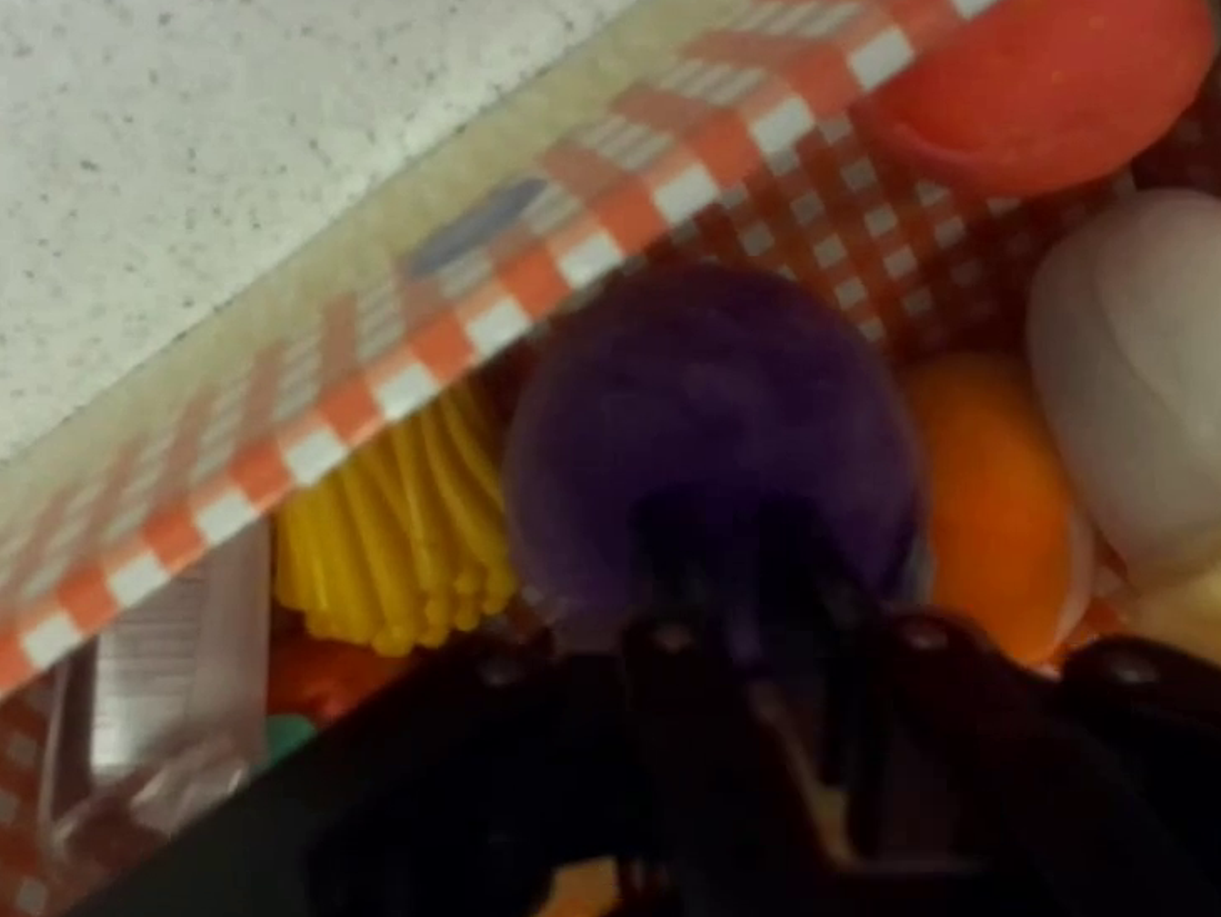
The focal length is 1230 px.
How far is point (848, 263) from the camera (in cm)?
23.9
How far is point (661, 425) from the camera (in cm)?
16.3
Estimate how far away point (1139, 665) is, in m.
0.119
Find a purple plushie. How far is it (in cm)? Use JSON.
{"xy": [711, 390], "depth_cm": 16.3}
